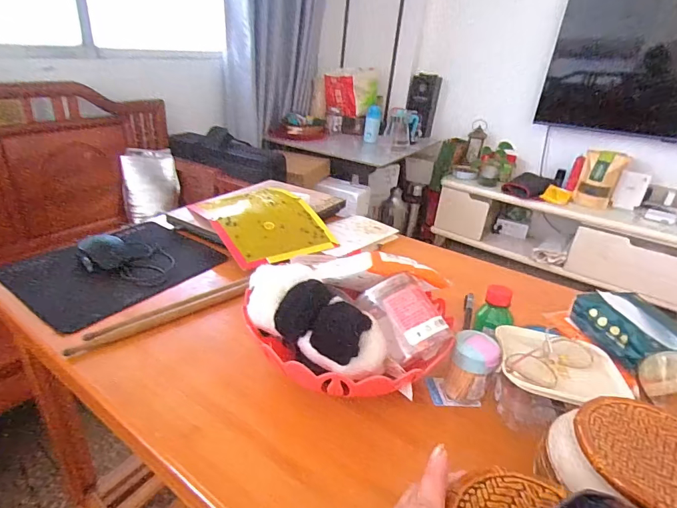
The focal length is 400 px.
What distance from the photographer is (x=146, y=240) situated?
0.723 meters

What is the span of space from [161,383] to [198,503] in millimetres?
157

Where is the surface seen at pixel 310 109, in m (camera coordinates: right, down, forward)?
(-0.174, -0.866, 2.416)

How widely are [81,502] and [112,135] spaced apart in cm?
124.7

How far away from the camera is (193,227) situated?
759 mm

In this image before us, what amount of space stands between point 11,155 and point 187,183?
2.023 ft

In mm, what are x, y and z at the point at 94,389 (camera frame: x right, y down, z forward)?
(-278, 154, 436)

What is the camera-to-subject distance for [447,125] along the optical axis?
2539 millimetres

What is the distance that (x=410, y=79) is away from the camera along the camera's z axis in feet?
8.029

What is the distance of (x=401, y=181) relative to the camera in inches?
94.21

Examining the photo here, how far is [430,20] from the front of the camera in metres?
2.329

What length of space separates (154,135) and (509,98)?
6.248ft

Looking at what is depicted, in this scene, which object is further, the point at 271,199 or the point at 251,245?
the point at 271,199

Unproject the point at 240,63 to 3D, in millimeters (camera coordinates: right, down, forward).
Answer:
(-465, -889, 1857)

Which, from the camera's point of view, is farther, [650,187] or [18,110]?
[650,187]

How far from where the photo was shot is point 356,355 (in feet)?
1.335

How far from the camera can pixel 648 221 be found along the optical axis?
6.385 feet

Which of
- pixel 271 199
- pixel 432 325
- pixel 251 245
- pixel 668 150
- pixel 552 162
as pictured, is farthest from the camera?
pixel 552 162

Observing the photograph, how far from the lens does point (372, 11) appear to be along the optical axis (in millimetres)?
2348

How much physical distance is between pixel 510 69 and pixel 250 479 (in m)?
2.490

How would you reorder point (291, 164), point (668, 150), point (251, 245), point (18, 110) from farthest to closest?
point (668, 150) → point (291, 164) → point (18, 110) → point (251, 245)

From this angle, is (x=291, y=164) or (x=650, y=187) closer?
(x=291, y=164)

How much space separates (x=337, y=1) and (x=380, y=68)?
17.23 inches
